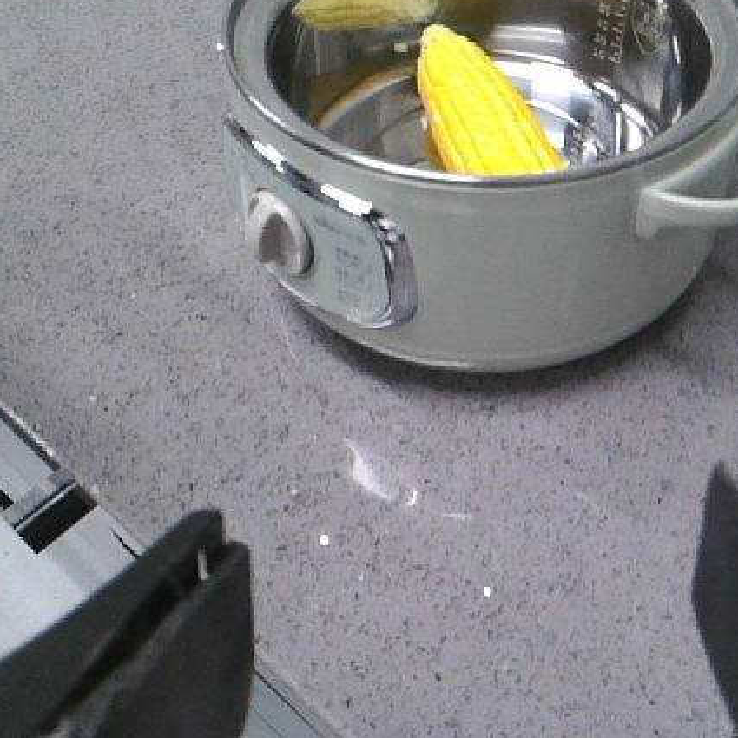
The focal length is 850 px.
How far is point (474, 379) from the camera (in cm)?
42.3
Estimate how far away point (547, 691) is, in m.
0.33
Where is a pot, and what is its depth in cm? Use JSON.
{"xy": [624, 37], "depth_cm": 45.6}
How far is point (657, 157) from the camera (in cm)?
32.4
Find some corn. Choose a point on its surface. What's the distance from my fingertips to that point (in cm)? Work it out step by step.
Where the fingertips would meet: at (473, 565), depth ≈ 11.7 cm
Corn: at (485, 129), depth ≈ 40.2 cm
Ahead = object depth - fingertip depth = 40.2 - 11.7 = 28.5 cm
Right of the fingertips ≈ 1.3 cm
Down from the fingertips ≈ -12.6 cm
Straight-line distance = sqrt(ahead^2 + right^2 + down^2) = sqrt(28.5^2 + 1.3^2 + (-12.6)^2) = 31.2 cm
